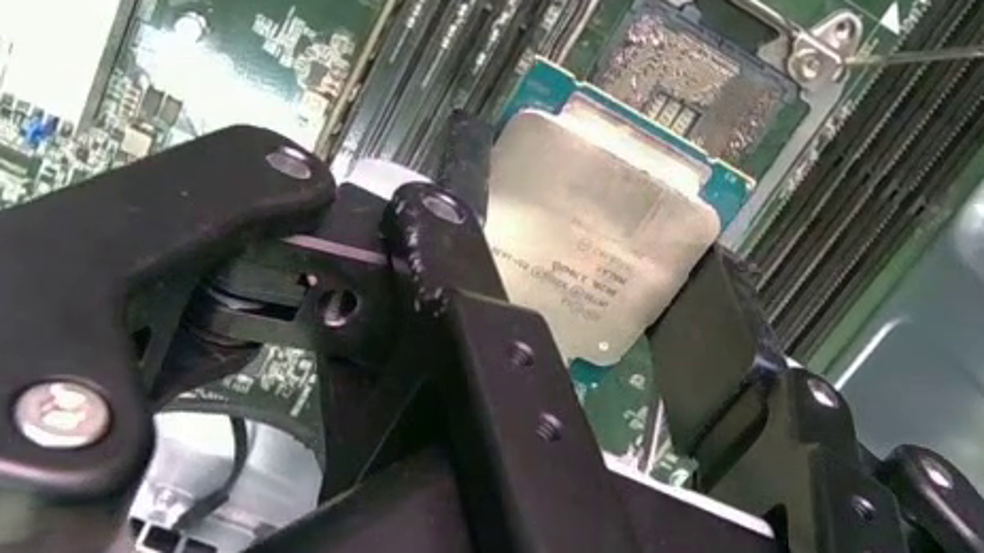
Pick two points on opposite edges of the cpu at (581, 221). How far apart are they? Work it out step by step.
Actual span ≈ 4.0 cm
Edge pixels: (491, 168), (683, 283)
Apparent span = √((683 - 491)² + (283 - 168)²) = 224 px
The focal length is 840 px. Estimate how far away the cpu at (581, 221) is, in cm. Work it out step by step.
Distance from the camera = focal length × actual span / apparent span = 840 × 4.0 / 224 = 15.0 cm
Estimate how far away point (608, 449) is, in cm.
28.4
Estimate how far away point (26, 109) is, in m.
0.225
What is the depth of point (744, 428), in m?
0.119
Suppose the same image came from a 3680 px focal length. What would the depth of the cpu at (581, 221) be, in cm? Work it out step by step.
Distance from the camera = focal length × actual span / apparent span = 3680 × 4.0 / 224 = 65.7 cm
